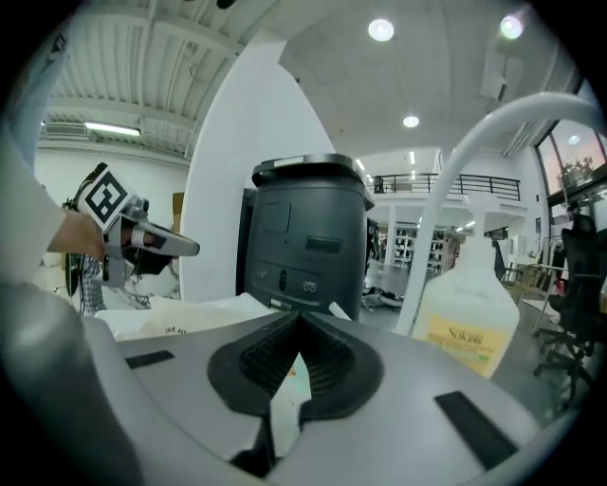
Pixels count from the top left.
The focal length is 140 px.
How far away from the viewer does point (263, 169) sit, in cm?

55.6 cm or so.

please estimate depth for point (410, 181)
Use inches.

The depth is 183.0 in.

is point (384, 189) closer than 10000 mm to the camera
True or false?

True

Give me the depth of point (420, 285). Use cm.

I'd say 11.2 cm.

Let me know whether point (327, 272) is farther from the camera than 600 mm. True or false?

False

